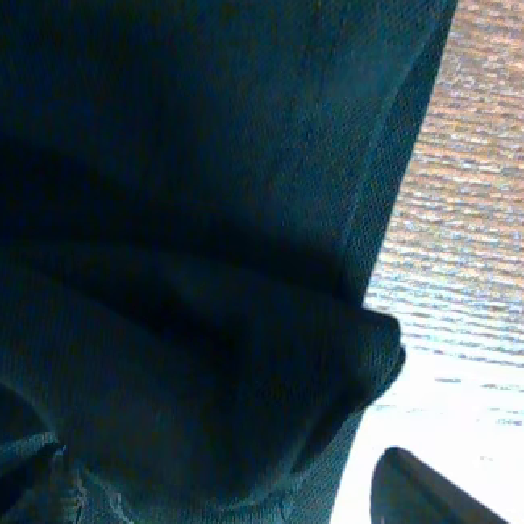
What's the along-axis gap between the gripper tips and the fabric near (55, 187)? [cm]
Around 3.8 cm to go.
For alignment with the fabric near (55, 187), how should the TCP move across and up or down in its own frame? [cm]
It's 3.6 cm left and 4.3 cm up in the gripper's frame.
